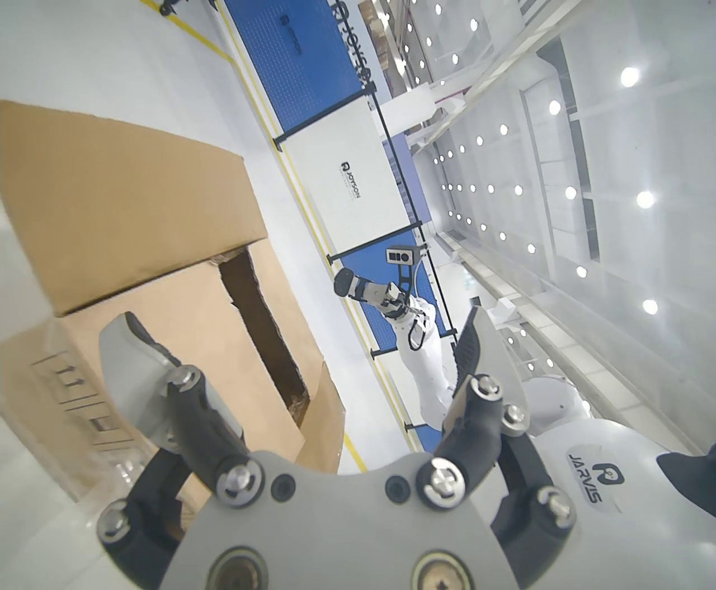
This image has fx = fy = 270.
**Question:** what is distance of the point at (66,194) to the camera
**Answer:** ~0.5 feet.

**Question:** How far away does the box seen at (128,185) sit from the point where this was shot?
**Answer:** ~0.6 feet.

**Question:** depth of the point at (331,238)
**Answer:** ~10.1 feet.

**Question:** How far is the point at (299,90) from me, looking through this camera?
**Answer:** ~8.3 feet.

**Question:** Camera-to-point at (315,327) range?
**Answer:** ~7.8 feet.

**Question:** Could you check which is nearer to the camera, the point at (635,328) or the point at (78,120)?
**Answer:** The point at (78,120).

